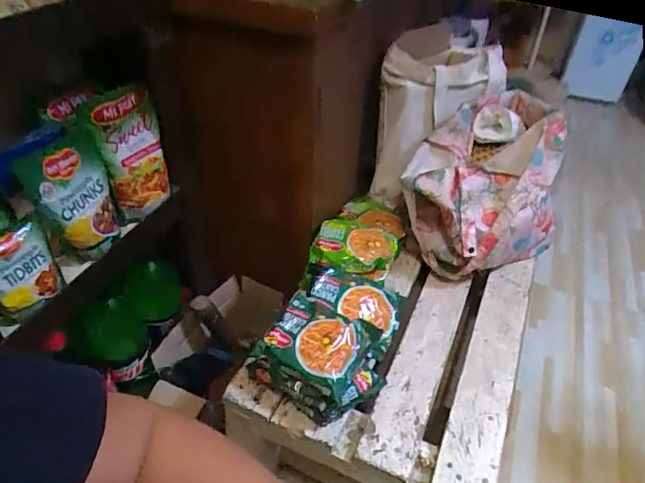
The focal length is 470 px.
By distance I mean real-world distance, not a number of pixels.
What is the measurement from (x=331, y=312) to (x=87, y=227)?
355 millimetres

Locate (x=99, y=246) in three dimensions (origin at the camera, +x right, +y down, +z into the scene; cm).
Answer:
(-30.0, 0.7, 62.6)

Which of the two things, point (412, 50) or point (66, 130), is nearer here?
point (66, 130)

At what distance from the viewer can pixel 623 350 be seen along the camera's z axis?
1.117m

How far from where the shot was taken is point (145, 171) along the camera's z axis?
2.238 feet

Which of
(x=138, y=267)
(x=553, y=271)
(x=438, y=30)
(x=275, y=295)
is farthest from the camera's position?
(x=553, y=271)

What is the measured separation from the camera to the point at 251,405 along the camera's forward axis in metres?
0.645

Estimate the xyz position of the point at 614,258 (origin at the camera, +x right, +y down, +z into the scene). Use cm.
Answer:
(84.6, 5.0, 134.8)

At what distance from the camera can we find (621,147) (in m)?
1.776

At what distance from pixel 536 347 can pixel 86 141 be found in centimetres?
101.1

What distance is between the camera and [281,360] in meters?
0.599

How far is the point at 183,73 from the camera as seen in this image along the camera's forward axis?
0.684 meters

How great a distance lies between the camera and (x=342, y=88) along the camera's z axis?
2.173 feet

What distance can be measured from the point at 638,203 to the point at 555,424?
3.273ft

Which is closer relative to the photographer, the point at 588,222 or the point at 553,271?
the point at 553,271

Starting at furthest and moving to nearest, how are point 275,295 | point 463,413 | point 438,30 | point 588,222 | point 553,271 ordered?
point 588,222 > point 553,271 > point 275,295 > point 438,30 > point 463,413

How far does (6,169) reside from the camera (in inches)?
21.85

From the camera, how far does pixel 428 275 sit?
834 millimetres

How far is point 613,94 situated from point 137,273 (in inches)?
86.26

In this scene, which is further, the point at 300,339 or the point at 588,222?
the point at 588,222

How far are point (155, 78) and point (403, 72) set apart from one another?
0.420 meters

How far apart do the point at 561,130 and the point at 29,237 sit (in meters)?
0.770

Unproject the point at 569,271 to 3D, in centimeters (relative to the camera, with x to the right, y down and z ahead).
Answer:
(68.1, 8.2, 128.4)
